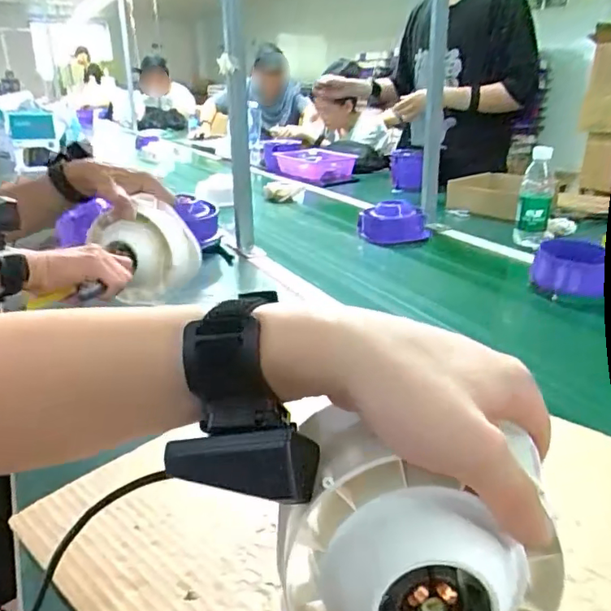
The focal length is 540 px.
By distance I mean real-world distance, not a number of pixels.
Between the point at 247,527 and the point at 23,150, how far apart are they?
186.3 centimetres

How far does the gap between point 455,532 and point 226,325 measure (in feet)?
0.441

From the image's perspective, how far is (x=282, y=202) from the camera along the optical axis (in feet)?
5.039

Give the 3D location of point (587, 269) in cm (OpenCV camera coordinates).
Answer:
(43.7, -5.6, 83.1)

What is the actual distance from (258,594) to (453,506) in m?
0.159

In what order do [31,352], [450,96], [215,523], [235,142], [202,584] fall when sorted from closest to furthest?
[31,352] → [202,584] → [215,523] → [235,142] → [450,96]

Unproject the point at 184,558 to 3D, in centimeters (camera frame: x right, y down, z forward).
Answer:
(-8.0, 16.7, 35.5)

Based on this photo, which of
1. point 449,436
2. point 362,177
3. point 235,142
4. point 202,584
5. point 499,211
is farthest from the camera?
point 362,177

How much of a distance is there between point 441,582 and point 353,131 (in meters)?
2.361

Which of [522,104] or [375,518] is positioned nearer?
[375,518]

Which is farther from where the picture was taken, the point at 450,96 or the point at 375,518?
the point at 450,96

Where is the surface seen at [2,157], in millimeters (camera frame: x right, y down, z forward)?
(-1210, -593, 2149)

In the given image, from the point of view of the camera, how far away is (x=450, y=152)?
1730 millimetres

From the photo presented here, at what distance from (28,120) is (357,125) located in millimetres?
1300

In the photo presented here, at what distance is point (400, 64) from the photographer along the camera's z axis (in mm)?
1847

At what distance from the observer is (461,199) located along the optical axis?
1.370m

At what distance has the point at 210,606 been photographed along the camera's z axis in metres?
0.324

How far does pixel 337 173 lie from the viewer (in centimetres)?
187.5

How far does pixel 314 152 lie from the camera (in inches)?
78.12

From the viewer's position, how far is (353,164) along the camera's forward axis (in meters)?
1.864

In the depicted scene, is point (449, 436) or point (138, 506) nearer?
point (449, 436)

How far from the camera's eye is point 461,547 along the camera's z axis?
229 millimetres

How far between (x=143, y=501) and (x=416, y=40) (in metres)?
1.733
